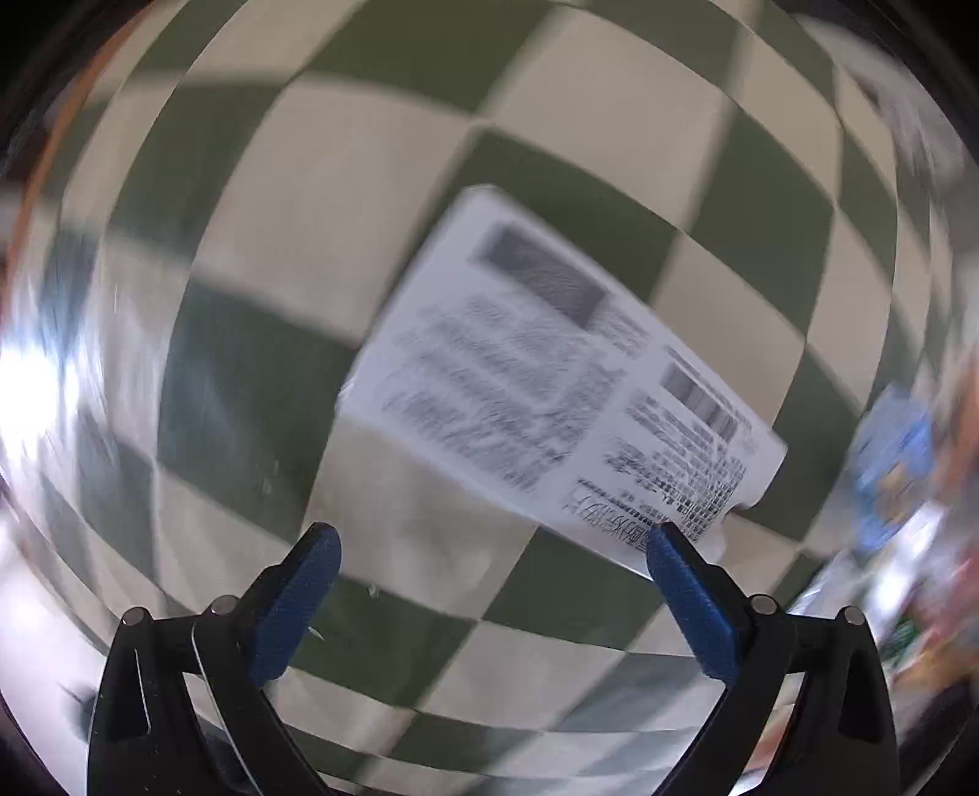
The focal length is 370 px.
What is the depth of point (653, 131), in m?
0.083
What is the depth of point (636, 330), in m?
0.098
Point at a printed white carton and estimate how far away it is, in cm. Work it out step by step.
Location: (551, 392)
Opposite edges: (508, 511), (636, 297)
Span in the image = √((636 - 508)² + (511 - 297)²) = 249 px
Real span ≈ 7.2 cm
Distance from the camera = focal length · real span / span in the image = 370 · 7.2 / 249 = 10.7 cm
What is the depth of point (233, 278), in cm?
8.4
